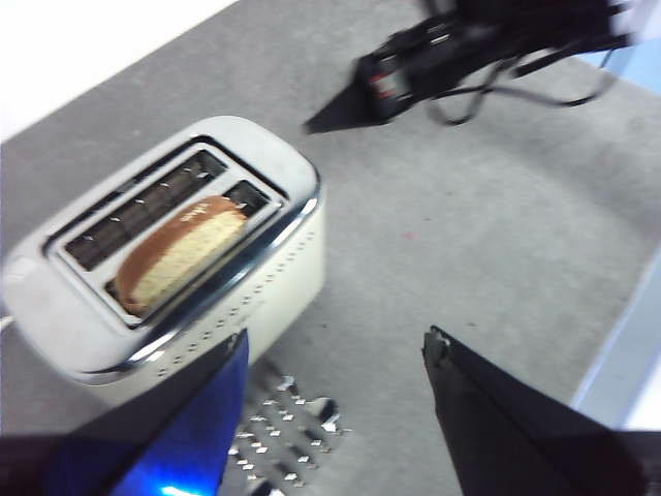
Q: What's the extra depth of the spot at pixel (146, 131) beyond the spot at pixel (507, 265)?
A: 0.095 m
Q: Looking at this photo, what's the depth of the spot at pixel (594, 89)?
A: 0.737 m
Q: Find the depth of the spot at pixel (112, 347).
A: 0.328 m
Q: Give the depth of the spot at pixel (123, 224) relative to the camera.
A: 0.400 m
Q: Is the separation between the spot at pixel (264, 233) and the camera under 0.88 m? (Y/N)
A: Y
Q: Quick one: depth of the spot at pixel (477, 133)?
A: 0.690 m
